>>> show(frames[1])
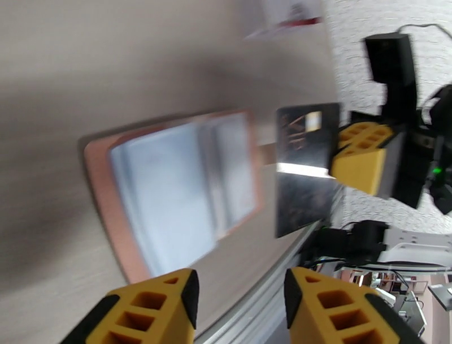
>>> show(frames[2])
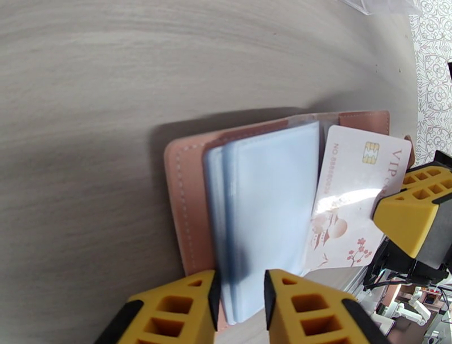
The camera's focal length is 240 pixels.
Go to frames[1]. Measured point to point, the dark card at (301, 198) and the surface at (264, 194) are 123 mm apart.
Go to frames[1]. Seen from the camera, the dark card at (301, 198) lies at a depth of 152 mm.
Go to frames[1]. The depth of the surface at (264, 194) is 274 mm.
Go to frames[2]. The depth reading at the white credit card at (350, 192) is 114 mm.
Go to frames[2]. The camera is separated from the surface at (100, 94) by 58 mm.
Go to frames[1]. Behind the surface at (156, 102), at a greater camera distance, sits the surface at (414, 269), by 179 mm.
